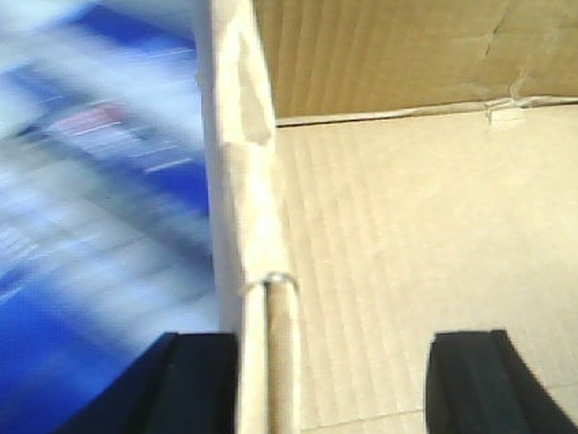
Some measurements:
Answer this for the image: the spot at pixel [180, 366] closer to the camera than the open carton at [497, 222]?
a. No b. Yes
b. Yes

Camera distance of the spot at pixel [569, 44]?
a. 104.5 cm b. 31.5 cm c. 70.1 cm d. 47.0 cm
b. 31.5 cm

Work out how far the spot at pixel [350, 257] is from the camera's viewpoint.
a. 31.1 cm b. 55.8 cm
a. 31.1 cm

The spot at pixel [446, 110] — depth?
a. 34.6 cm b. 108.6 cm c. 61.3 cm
a. 34.6 cm

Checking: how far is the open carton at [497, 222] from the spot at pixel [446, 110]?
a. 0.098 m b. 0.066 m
b. 0.066 m

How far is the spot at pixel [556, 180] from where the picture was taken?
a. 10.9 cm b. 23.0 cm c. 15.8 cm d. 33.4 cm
d. 33.4 cm

